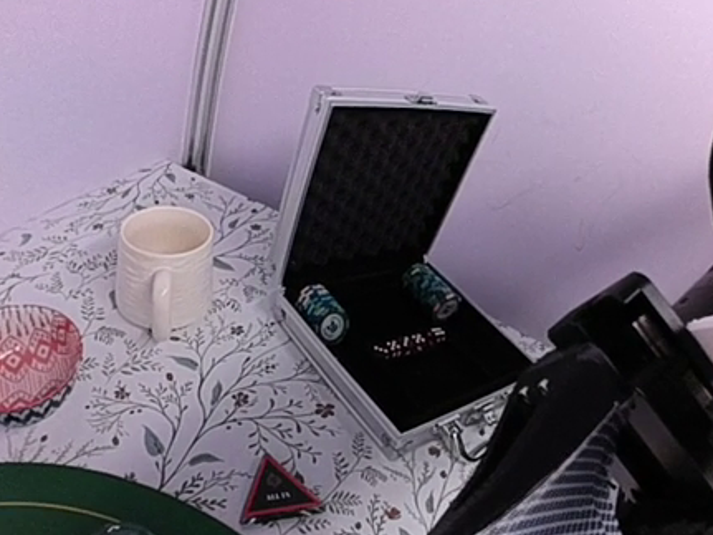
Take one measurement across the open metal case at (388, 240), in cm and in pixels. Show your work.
Actual size ~ 29.3 cm
Endpoints: (367, 91), (417, 433)
Size in pixels = sqrt((417 - 367)**2 + (433 - 91)**2) = 346 px
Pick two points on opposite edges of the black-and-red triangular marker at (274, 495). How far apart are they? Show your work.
Actual size ~ 5.2 cm
Endpoints: (252, 487), (315, 512)
Size in pixels = sqrt((315 - 252)**2 + (512 - 487)**2) = 68 px
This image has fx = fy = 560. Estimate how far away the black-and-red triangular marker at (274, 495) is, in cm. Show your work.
Depth = focal length * actual size / size in pixels = 560 * 5.2 / 68 = 42.8 cm
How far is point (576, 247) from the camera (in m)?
0.67
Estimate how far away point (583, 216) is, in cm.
64.8
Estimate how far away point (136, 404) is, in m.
0.42
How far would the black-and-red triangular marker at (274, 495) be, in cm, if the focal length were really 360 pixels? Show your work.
Depth = focal length * actual size / size in pixels = 360 * 5.2 / 68 = 27.5 cm
